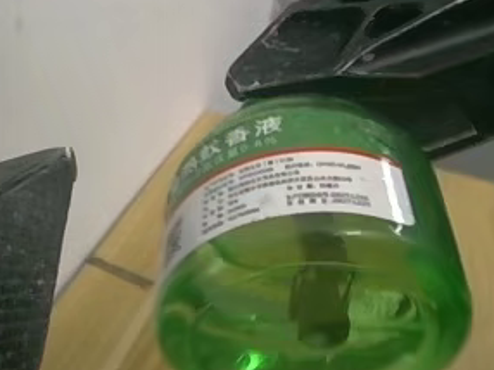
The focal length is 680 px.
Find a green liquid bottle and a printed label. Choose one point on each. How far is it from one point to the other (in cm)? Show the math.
Green liquid bottle: at (313, 293), depth ~ 10.0 cm
Printed label: at (287, 184), depth ~ 9.8 cm
Gap across the image ~ 1.7 cm
Depth gap = 10.0 - 9.8 = 0.2 cm
Distance = sqrt(gap across the image**2 + depth gap**2) = sqrt(1.7**2 + 0.2**2) = 1.7 cm
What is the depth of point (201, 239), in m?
0.098
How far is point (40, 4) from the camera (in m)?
0.294
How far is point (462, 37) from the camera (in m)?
0.112
